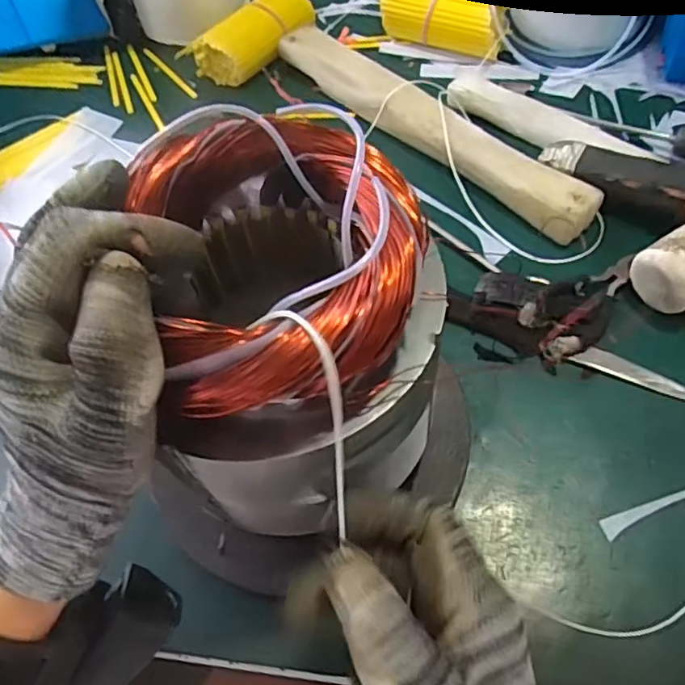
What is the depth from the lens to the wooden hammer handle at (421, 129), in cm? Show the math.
Edges: (279, 42), (591, 223)
Actual span across the view ≈ 30.3 cm
Span in pixels = √((591 − 279)² + (223 − 42)²) = 361 px
Focal length ≈ 610 px
Distance from the camera = focal length × actual span ÷ span in pixels = 610 × 30.3 ÷ 361 = 51.2 cm
